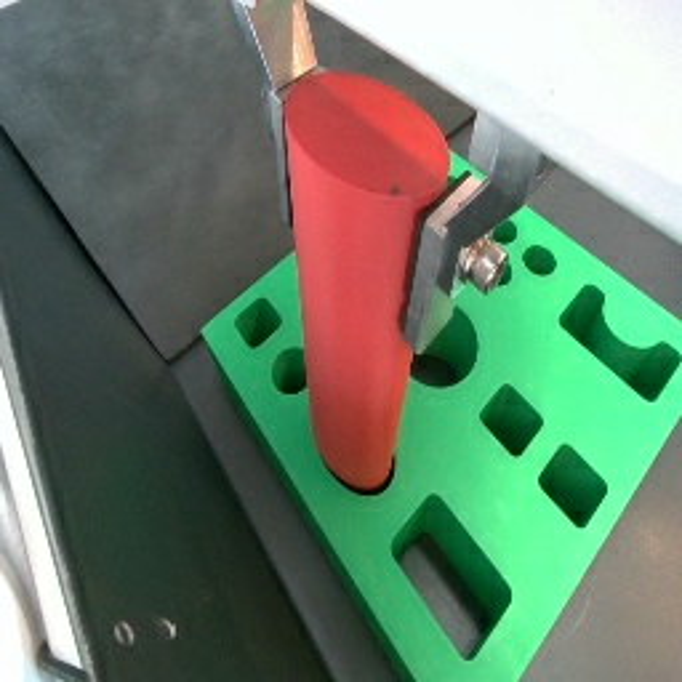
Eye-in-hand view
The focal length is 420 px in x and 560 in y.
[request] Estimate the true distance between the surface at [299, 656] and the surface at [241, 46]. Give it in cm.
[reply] 33.2 cm.
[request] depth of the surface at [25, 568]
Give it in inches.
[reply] 12.0 in.
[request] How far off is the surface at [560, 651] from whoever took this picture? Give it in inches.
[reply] 8.9 in.
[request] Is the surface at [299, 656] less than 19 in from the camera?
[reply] Yes.
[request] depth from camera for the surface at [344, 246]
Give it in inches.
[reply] 5.2 in.
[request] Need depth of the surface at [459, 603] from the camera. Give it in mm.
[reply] 242 mm.
